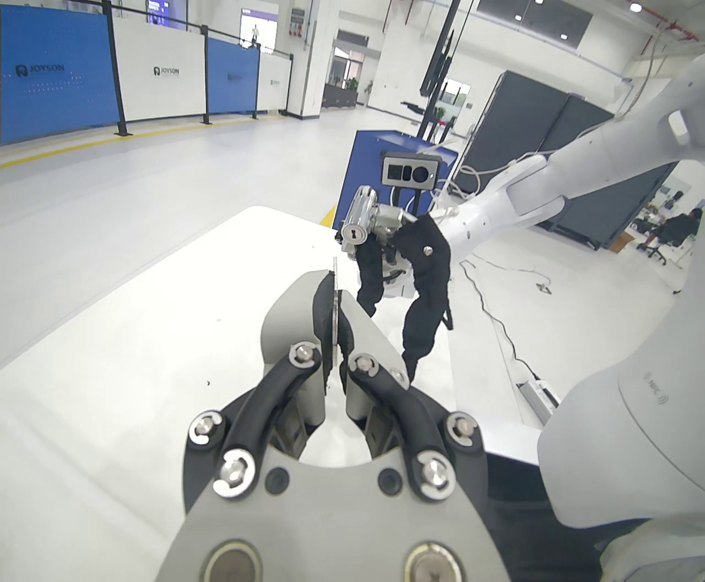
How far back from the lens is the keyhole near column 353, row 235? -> 18.5 centimetres.
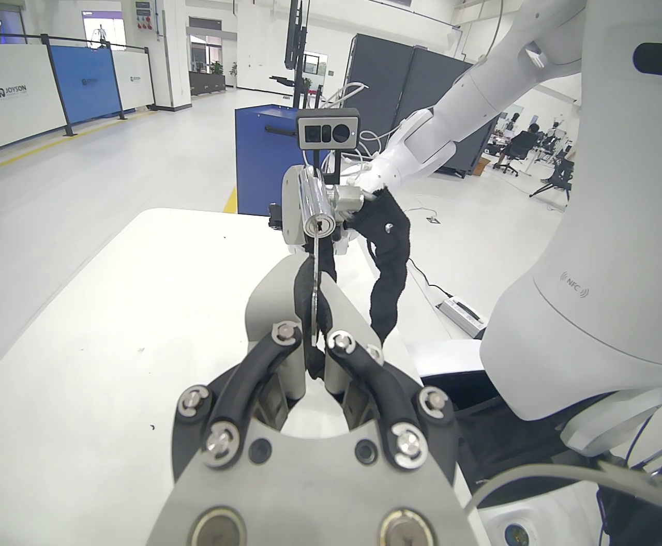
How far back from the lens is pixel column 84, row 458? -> 23.7 centimetres.
